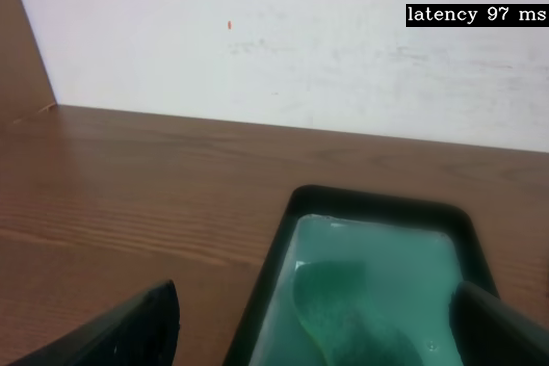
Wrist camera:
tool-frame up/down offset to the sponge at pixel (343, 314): down by 15.1 cm
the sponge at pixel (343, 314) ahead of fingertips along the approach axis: 13.1 cm
